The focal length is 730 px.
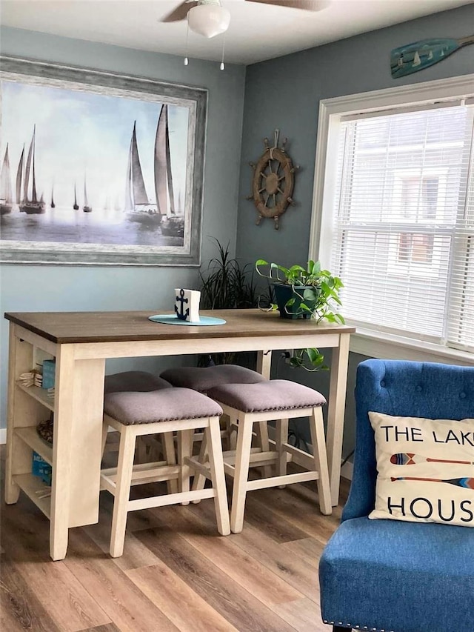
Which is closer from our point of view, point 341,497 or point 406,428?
point 406,428

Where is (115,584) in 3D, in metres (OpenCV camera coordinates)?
(-0.45, 0.98, 2.67)

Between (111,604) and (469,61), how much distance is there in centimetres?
275

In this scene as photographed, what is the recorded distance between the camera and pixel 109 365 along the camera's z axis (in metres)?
4.57

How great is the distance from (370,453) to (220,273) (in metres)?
2.54

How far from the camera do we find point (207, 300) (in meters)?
4.87

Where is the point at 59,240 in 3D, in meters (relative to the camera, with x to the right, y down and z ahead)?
(-1.05, -0.45, 4.32)

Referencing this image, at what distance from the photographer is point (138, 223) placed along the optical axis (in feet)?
15.0

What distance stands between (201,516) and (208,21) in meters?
2.12

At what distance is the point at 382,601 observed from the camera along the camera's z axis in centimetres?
202

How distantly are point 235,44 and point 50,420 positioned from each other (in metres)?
2.41

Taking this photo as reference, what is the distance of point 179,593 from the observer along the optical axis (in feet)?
8.66

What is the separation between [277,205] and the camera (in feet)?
14.9

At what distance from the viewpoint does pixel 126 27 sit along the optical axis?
396 cm

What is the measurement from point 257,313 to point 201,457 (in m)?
0.80

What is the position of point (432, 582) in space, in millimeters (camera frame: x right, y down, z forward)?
(537, 734, 2002)

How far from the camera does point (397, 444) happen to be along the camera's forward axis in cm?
241

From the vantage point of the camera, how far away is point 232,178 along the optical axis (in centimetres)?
489

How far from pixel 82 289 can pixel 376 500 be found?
8.58 feet

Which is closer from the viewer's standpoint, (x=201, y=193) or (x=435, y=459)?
(x=435, y=459)

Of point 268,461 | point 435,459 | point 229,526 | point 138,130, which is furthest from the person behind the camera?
point 138,130

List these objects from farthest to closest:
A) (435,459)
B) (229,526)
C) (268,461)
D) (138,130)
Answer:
(138,130), (268,461), (229,526), (435,459)

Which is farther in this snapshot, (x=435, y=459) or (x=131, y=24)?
(x=131, y=24)
